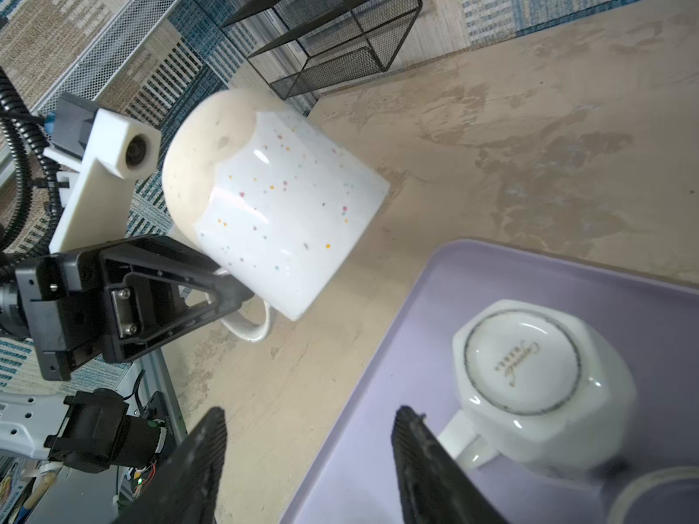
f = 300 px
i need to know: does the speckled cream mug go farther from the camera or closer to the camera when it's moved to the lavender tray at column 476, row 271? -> Farther.
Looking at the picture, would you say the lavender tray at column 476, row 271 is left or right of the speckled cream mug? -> Right.
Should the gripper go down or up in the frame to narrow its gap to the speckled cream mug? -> Up.
